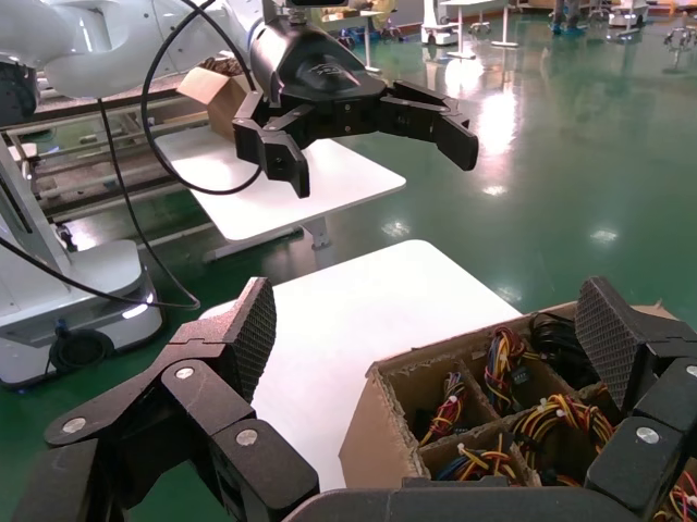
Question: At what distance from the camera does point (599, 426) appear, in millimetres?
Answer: about 384 millimetres

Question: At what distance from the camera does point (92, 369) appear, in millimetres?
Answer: about 1834 millimetres

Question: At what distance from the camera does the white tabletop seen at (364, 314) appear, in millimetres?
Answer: about 846 millimetres

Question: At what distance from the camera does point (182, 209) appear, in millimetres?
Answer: about 2745 millimetres

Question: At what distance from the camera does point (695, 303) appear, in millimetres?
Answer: about 1662 millimetres

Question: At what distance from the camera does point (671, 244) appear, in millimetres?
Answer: about 1986 millimetres

